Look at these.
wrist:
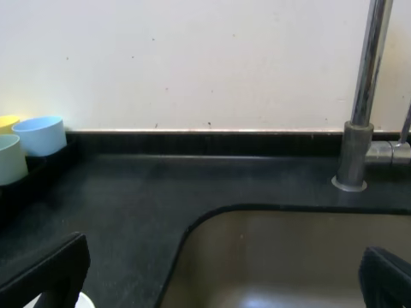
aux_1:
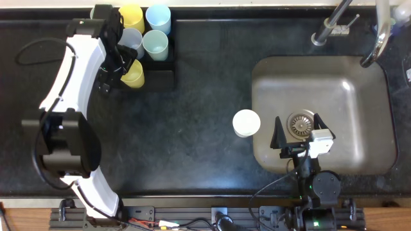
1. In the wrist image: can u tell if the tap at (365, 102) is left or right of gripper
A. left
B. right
B
